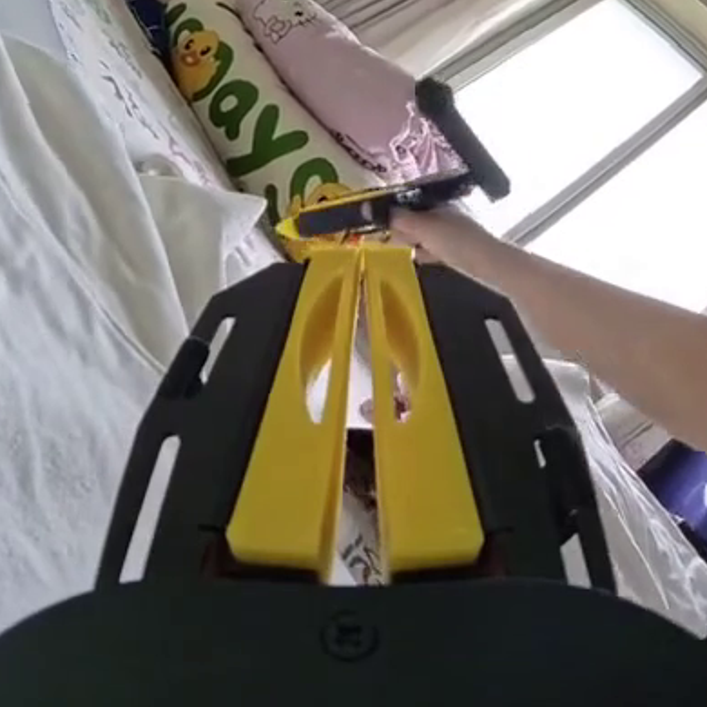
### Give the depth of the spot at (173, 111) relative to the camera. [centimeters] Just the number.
96.6

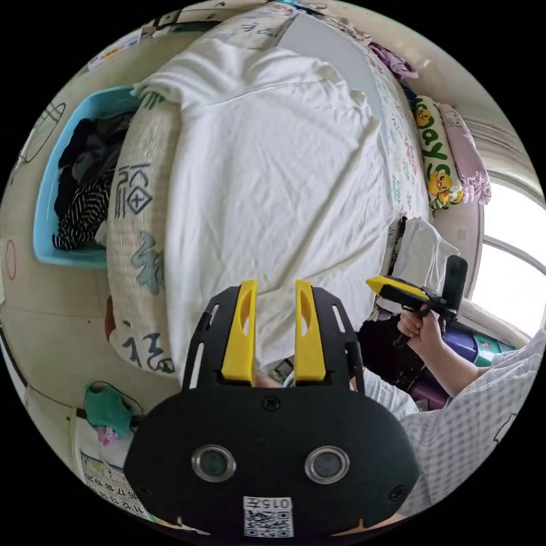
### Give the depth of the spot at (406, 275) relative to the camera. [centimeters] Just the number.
50.6

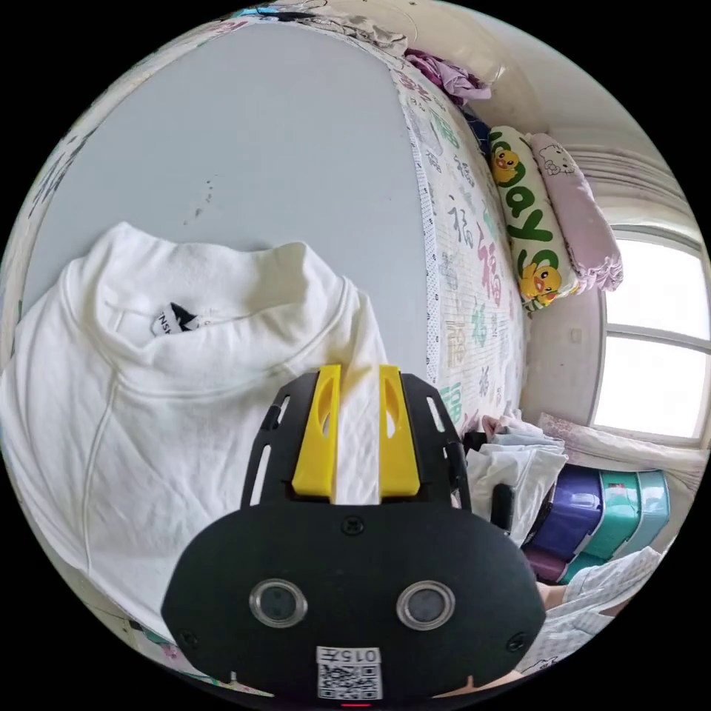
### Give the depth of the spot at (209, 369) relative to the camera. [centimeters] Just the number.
12.5

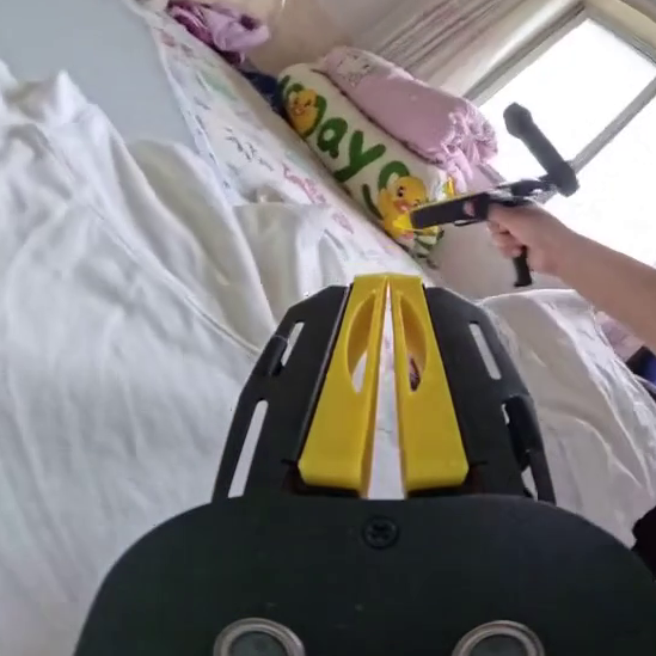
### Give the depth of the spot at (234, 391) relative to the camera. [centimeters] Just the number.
21.4

